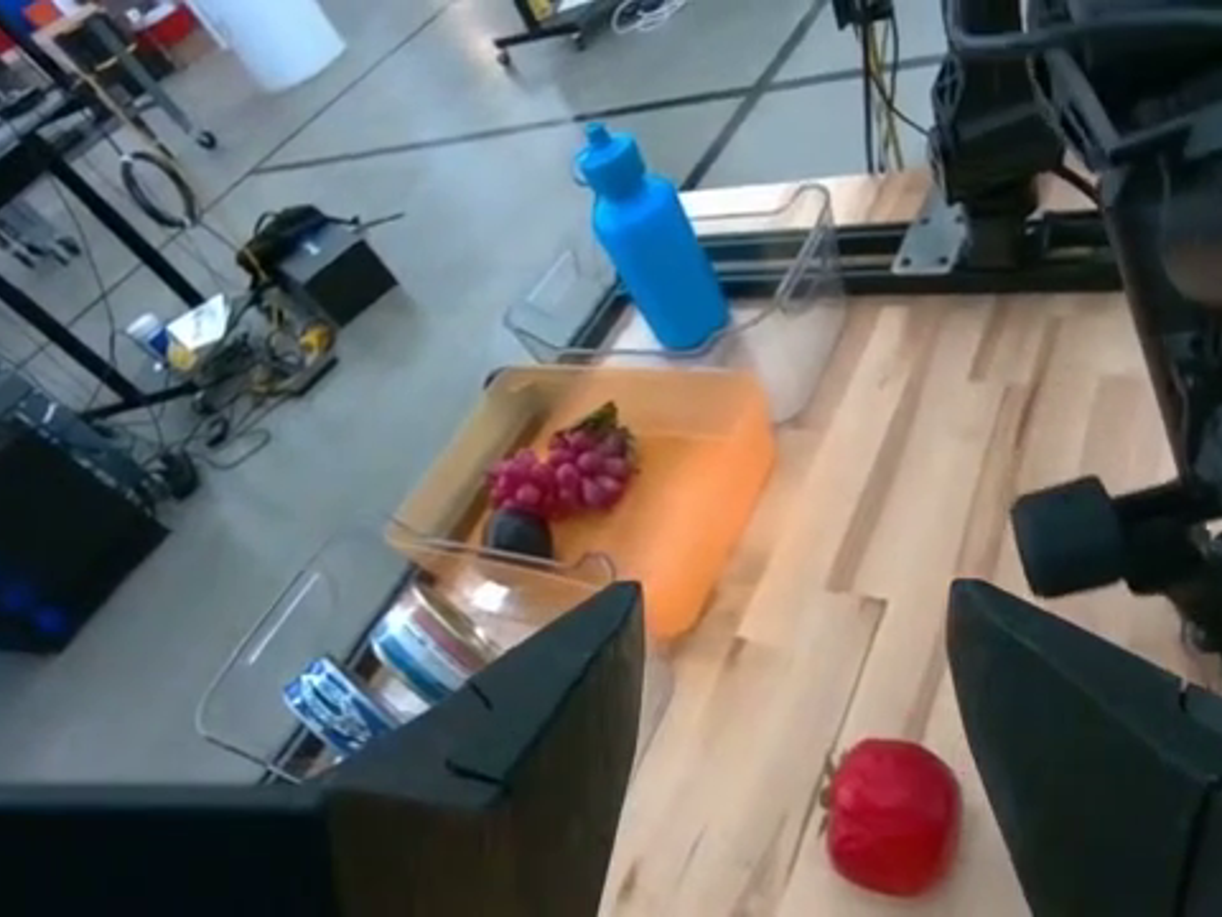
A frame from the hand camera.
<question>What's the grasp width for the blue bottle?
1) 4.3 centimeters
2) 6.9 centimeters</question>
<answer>2)</answer>
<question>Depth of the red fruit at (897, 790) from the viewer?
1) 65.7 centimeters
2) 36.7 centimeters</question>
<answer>2)</answer>
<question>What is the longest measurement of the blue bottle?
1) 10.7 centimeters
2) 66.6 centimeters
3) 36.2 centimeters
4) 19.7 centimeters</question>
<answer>4)</answer>
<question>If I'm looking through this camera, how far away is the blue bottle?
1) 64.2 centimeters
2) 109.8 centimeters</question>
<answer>1)</answer>
